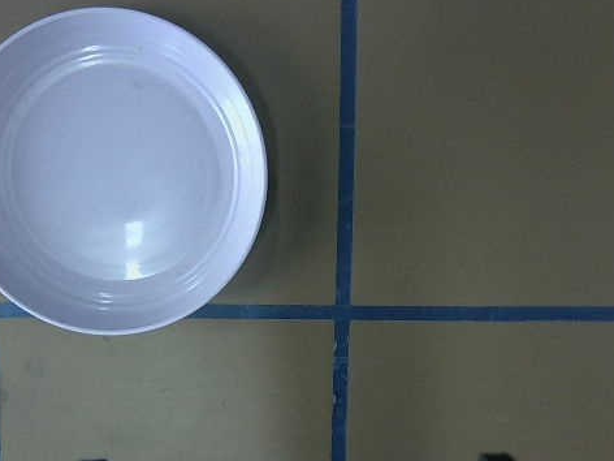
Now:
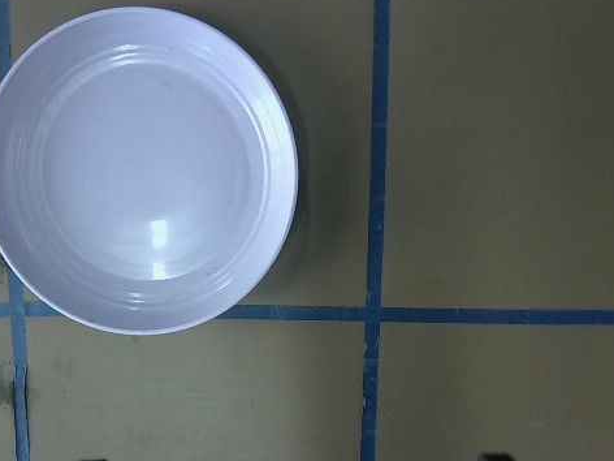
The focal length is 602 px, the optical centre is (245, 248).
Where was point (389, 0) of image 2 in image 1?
[356, 3]
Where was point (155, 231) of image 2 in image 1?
[125, 230]
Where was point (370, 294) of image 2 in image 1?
[339, 293]
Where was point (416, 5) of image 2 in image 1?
[383, 8]
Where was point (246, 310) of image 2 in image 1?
[217, 310]
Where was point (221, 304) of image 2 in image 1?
[192, 303]
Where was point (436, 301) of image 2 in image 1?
[404, 299]
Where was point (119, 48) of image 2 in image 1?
[88, 49]
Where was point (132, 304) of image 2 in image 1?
[101, 304]
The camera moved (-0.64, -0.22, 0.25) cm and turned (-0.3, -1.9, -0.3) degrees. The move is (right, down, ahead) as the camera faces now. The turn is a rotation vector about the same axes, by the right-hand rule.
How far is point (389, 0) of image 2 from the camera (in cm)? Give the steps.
Match in image 1: (356, 3)
Lens distortion: small
Without the rotation = (356, 3) rotated by (0.3, 1.9, 0.3) degrees = (378, -2)
Disparity in x = 378 - 389 = -11 px
Pixels from centre = 378 - 245 = 133 px
Depth = (focal length * move right - pixels from centre * move ahead) / disparity = (602 * (-0.64) - 133 * 0.25) / (-11) = (-385.28 - 33.25) / (-11) = -418.53 / (-11) = 38.0 cm
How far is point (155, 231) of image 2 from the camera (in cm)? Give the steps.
Match in image 1: (125, 230)
Lens distortion: small
Without the rotation = (125, 230) rotated by (0.3, 1.9, 0.3) degrees = (146, 226)
Disparity in x = 146 - 155 = -9 px, too small to triangulate
Estimated depth ~ 39.7 cm
